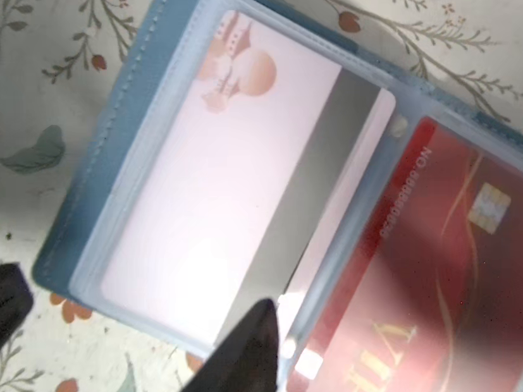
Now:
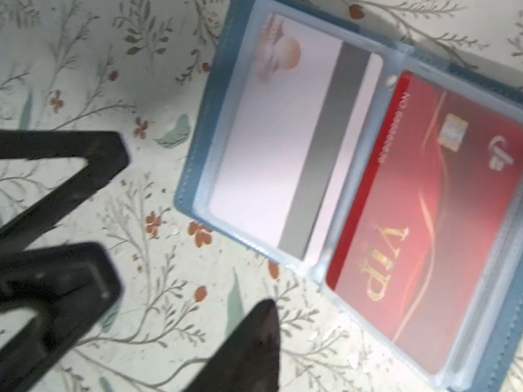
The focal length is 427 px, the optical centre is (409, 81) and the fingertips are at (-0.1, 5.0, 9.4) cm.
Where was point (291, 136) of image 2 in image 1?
[249, 186]
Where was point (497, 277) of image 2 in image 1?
out of view
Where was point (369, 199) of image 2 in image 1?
[362, 283]
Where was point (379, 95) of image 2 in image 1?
[387, 145]
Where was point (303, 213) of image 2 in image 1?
[261, 290]
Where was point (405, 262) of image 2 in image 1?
[409, 371]
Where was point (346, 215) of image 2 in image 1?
[327, 300]
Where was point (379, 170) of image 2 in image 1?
[379, 245]
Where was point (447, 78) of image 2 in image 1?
[484, 135]
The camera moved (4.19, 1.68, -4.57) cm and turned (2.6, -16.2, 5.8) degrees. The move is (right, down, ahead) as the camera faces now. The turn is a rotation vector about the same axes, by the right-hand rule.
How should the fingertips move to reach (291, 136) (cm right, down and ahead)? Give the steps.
Match in image 1: (249, 186)
Lens distortion: small
Corrected for the turn = (249, 186) rotated by (-2.6, 16.2, -5.8) degrees = (387, 209)
Parallax in x = 387 − 291 = 96 px
Pixels from centre = 387 − 409 = -22 px
Depth = (focal length × move right − pixels from centre × move ahead) ÷ parallax = (427 × 4.19 − (-22) × (-4.57)) ÷ 96 = (1789.13 − 100.54) ÷ 96 = 1688.59 ÷ 96 = 17.6 cm
Right of the camera ≈ -4.8 cm
Down from the camera ≈ 2.1 cm
From the fingertips = (right, down, depth) − fingertips = (-4.8, 2.1, 17.6) − (-0.1, 5.0, 9.4) = (-4.7, -2.9, 8.2) cm
Would closing now pinch that exact spot? no
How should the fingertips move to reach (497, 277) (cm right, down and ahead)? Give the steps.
Match in image 1: out of view, so can't triangulate
Estimated depth ≈ 14.4 cm
Right of the camera ≈ 3.0 cm
Down from the camera ≈ 6.2 cm
From the fingertips = (right, down, depth) − fingertips = (3.0, 6.2, 14.4) − (-0.1, 5.0, 9.4) = (3.1, 1.2, 5.0) cm
Would closing now pinch that exact spot? no
